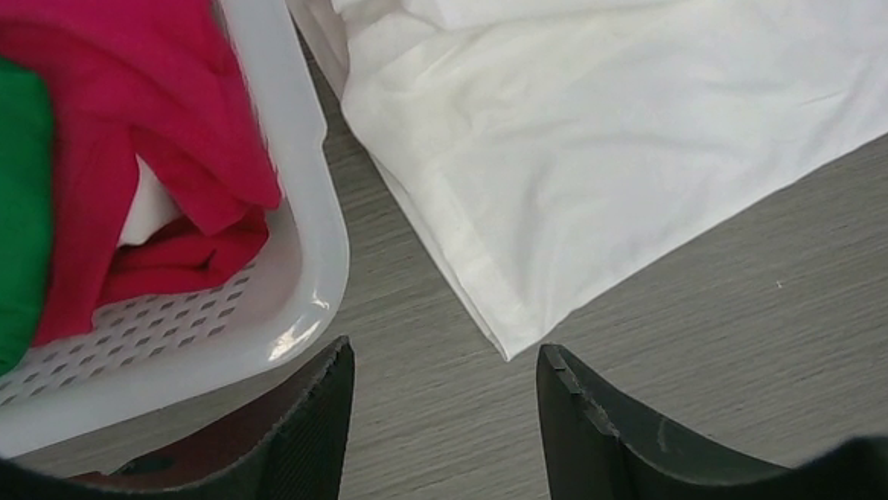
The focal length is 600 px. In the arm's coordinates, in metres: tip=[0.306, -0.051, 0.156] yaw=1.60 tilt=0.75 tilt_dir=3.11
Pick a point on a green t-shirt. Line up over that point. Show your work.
Green t-shirt: at (12, 107)
Spot straight below the gripper: (434, 279)
Error right in the image ~ -0.128 m
Error up in the image ~ 0.065 m
Image right, in the arm's axes = (cos(yaw), sin(yaw)) = (cos(1.60), sin(1.60)) = (-0.029, 1.000)
Image up, in the arm's axes = (-sin(yaw), cos(yaw)) = (-1.000, -0.029)
Move = error right * image right + error up * image up = -0.128 * (-0.029, 1.000) + 0.065 * (-1.000, -0.029) = (-0.061, -0.130) m
Target = tip + move = (0.306, -0.051) + (-0.061, -0.130) = (0.245, -0.181) m
Length of the move = sqrt((-0.061)**2 + (-0.130)**2) = 0.144 m
Lined up before the move (within 0.02 m)? 0.144 >= 0.02, so no
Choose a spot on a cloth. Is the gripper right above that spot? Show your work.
Cloth: at (574, 87)
Spot straight below the gripper: (434, 279)
Error right in the image ~ 0.065 m
Error up in the image ~ 0.090 m
Image right, in the arm's axes = (cos(yaw), sin(yaw)) = (cos(1.60), sin(1.60)) = (-0.029, 1.000)
Image up, in the arm's axes = (-sin(yaw), cos(yaw)) = (-1.000, -0.029)
Move = error right * image right + error up * image up = 0.065 * (-0.029, 1.000) + 0.090 * (-1.000, -0.029) = (-0.092, 0.062) m
Target = tip + move = (0.306, -0.051) + (-0.092, 0.062) = (0.214, 0.011) m
Length of the move = sqrt((-0.092)**2 + 0.062**2) = 0.111 m
Lined up (within 0.02 m)? 0.111 >= 0.02, so no
